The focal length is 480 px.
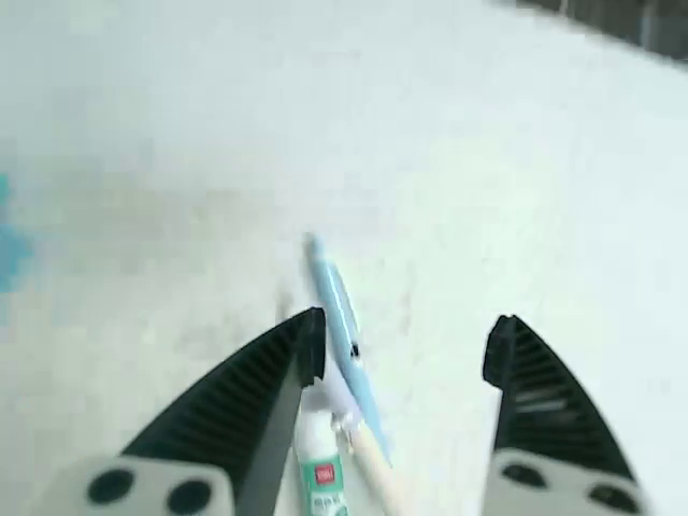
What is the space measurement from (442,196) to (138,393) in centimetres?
20.2

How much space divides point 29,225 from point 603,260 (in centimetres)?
33.1

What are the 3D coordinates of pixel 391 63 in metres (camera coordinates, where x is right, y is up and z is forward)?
(0.025, 0.130, 0.325)

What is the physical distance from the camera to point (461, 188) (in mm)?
303

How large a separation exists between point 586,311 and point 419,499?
14.6 centimetres

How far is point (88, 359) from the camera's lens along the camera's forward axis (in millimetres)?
242

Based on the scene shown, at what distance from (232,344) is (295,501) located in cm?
8.3

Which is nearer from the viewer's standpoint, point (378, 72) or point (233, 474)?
point (233, 474)

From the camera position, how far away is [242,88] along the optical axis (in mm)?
304

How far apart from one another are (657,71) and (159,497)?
0.410 meters

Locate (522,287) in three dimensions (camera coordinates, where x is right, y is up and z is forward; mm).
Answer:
(101, -17, 289)

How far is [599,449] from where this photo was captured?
83mm

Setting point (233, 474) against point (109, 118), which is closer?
point (233, 474)

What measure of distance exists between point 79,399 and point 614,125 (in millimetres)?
364

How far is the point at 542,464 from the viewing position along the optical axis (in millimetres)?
79

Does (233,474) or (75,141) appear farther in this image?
(75,141)

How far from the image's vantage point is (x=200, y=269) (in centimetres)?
26.4

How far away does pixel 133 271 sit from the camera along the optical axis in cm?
25.8

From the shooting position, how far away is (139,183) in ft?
0.899

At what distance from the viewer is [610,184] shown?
321 millimetres

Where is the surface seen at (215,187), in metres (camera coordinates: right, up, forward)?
(-0.080, 0.041, 0.280)
